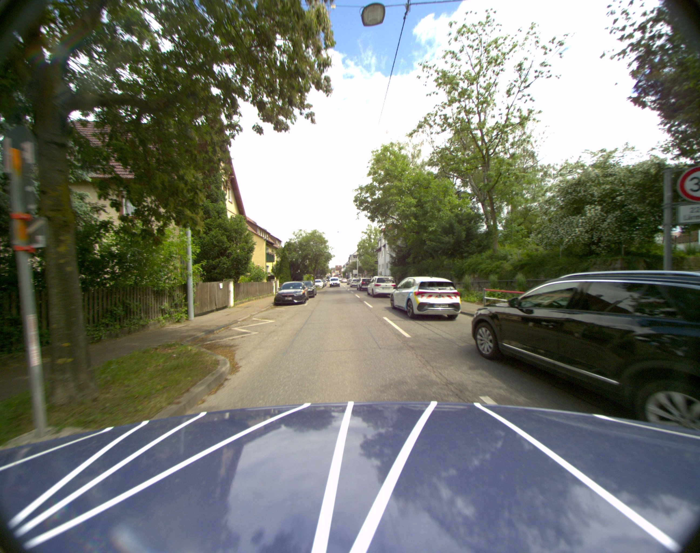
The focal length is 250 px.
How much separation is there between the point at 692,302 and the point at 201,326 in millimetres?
11028

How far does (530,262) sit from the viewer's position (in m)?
12.6

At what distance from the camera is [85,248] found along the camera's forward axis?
551cm

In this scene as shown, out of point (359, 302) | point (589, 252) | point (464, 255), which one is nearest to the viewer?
point (589, 252)

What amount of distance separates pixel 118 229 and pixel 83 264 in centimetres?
153

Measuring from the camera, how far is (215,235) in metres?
12.8

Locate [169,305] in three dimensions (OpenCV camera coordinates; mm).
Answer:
(-6376, 908, 8606)

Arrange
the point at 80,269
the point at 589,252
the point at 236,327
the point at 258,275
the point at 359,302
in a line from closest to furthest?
the point at 80,269, the point at 236,327, the point at 589,252, the point at 359,302, the point at 258,275

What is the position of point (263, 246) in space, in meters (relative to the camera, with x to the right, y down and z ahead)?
(-10.91, -4.09, 30.65)

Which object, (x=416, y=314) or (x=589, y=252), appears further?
(x=589, y=252)

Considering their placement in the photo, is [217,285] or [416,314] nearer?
[416,314]

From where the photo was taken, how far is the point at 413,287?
362 inches

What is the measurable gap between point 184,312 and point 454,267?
59.8 ft

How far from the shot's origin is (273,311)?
13133mm

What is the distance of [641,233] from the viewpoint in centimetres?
893

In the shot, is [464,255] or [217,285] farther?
[464,255]

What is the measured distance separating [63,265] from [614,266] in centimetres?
1655

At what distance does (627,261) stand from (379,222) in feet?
68.6

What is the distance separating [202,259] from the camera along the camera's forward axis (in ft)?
43.1

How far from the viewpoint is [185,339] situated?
22.4ft

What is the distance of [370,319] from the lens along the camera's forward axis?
9.25 meters

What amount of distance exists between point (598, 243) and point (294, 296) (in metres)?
15.1

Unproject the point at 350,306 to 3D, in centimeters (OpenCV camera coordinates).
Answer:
(-5, 143, 1322)
